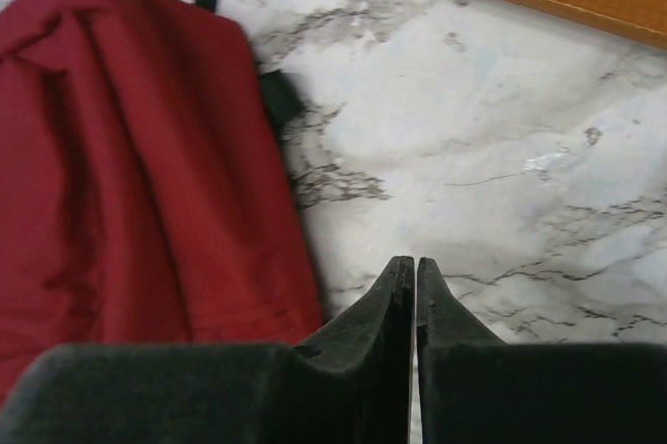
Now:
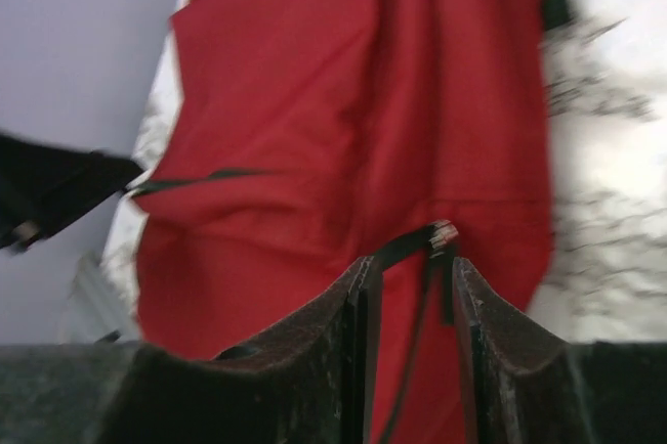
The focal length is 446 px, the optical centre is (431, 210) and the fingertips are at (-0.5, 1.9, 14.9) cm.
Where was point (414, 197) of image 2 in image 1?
[168, 335]
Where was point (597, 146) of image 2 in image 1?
[352, 230]
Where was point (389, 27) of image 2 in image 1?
[89, 174]
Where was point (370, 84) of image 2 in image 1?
[82, 237]
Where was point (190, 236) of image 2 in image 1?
out of view
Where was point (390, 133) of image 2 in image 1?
[115, 282]
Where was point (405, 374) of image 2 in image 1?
out of view
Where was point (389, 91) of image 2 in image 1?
[105, 239]
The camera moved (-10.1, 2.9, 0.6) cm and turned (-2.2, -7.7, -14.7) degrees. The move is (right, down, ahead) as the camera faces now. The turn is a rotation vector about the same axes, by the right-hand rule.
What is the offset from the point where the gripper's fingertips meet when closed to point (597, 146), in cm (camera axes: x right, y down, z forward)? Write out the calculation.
In image 1: (352, 230)
Lens distortion: small
Without the rotation = (352, 230) rotated by (2.2, 7.7, 14.7) degrees = (412, 200)
Disparity in x = 412 - 597 = -185 px
Pixels from centre = 412 - 431 = -19 px
Depth = (focal length * move right - pixels from centre * move ahead) / disparity = (446 * (-10.1) - (-19) * 0.6) / (-185) = (-4504.6 - (-11.4)) / (-185) = -4493.2 / (-185) = 24.3 cm
Right of the camera = (x - centre x) * depth / focal length = (597 - 431) * 24.3 / 446 = 9.0 cm
Down from the camera = (y - centre y) * depth / focal length = (146 - 210) * 24.3 / 446 = -3.5 cm
Offset = (right, down, depth) - fingertips = (9.0, -3.5, 24.3) - (-0.5, 1.9, 14.9) = (9.5, -5.4, 9.4) cm
Is that point where the fingertips would close? no
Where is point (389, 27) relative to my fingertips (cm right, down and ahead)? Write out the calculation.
In image 1: (89, 174)
Lens distortion: small
Without the rotation = (89, 174) rotated by (2.2, 7.7, 14.7) degrees = (193, 89)
Disparity in x = 193 - 389 = -196 px
Pixels from centre = 193 - 431 = -238 px
Depth = (focal length * move right - pixels from centre * move ahead) / disparity = (446 * (-10.1) - (-238) * 0.6) / (-196) = (-4504.6 - (-142.8)) / (-196) = -4361.8 / (-196) = 22.3 cm
Right of the camera = (x - centre x) * depth / focal length = (389 - 431) * 22.3 / 446 = -2.1 cm
Down from the camera = (y - centre y) * depth / focal length = (27 - 210) * 22.3 / 446 = -9.2 cm
Offset = (right, down, depth) - fingertips = (-2.1, -9.2, 22.3) - (-0.5, 1.9, 14.9) = (-1.6, -11.1, 7.4) cm
Is that point where the fingertips would close? no
